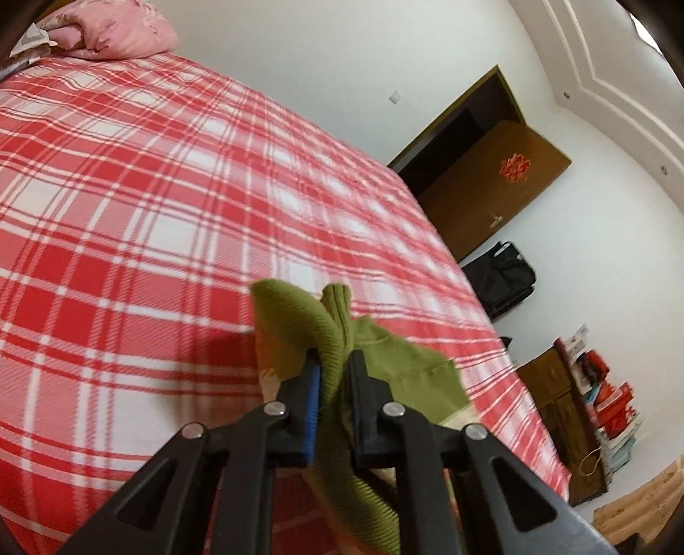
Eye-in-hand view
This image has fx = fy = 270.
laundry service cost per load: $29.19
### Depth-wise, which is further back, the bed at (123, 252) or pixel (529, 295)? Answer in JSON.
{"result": "pixel (529, 295)"}

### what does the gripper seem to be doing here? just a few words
handling a piece of clothing

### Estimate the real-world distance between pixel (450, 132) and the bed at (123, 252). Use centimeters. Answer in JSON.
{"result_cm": 459.0}

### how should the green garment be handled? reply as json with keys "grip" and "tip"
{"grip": "gentle but firm pinch on the fabric", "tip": "move slowly so it doesn't slip or bunch up"}

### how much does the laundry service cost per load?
it costs $29.19 per load.

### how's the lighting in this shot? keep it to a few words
fairly bright indoor light

